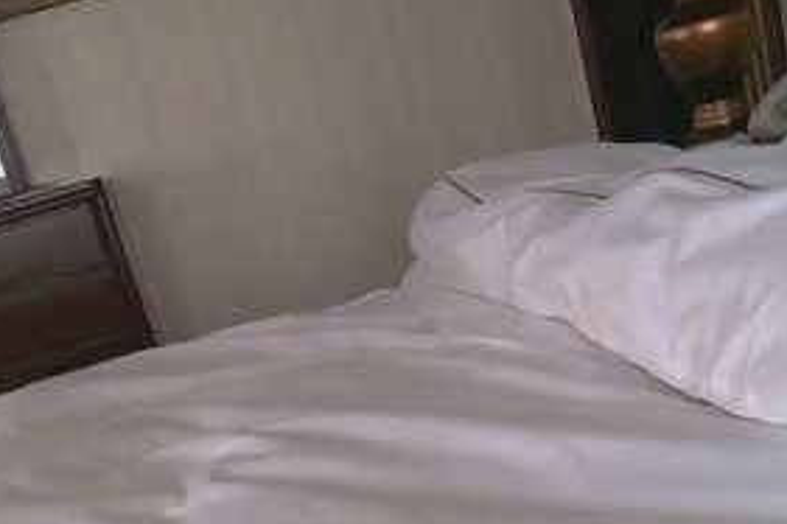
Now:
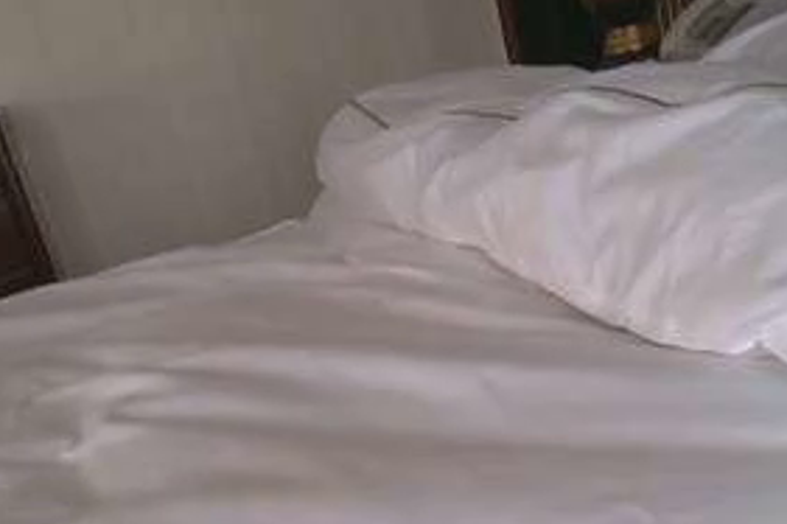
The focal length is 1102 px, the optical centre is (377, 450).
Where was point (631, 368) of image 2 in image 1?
[713, 440]
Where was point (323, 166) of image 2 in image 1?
[416, 238]
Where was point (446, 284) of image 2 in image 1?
[535, 355]
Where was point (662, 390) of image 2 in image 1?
[742, 462]
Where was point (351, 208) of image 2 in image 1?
[442, 279]
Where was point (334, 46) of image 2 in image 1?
[426, 119]
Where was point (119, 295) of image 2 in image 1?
[219, 360]
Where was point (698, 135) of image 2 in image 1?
[780, 219]
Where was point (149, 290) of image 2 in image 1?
[248, 355]
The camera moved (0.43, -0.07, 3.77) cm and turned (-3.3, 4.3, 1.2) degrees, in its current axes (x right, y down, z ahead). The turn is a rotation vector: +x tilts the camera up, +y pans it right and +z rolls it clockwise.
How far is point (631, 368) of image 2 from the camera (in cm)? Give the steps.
In image 1: (713, 440)
Lens distortion: small
Corrected for the turn = (713, 440) rotated by (3.3, -4.3, -1.2) degrees = (624, 371)
Shift in x = 624 - 631 = -7 px, too small to triangulate
Depth ≈ 61.3 cm
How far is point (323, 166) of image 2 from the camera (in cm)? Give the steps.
In image 1: (416, 238)
Lens distortion: small
Corrected for the turn = (416, 238) rotated by (3.3, -4.3, -1.2) degrees = (328, 171)
Shift in x = 328 - 323 = 5 px, too small to triangulate
Depth ≈ 147.3 cm
